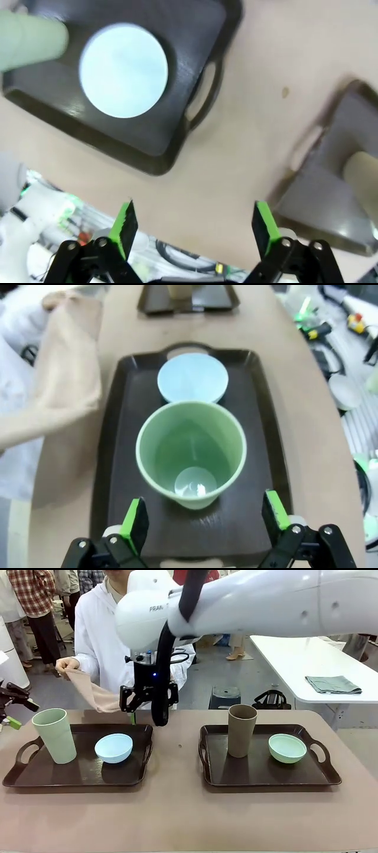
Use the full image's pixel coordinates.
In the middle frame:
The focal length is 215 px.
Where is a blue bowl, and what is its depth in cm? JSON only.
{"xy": [192, 378], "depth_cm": 34.1}
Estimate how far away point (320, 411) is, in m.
0.37
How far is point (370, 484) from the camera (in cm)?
37.6
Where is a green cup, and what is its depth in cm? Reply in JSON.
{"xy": [190, 452], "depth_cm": 27.4}
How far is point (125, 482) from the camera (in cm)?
31.5
